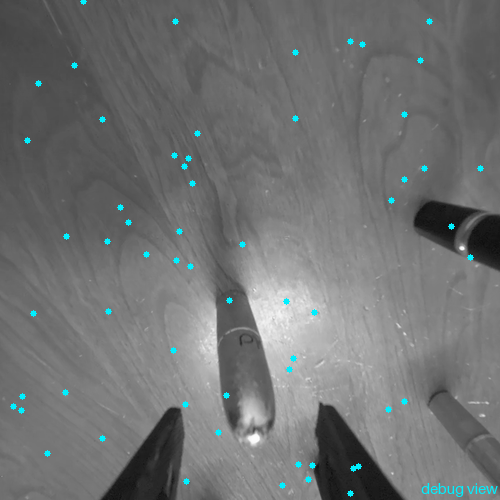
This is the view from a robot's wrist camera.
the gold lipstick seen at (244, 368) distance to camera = 10 cm
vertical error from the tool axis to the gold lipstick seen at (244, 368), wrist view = up 1 cm
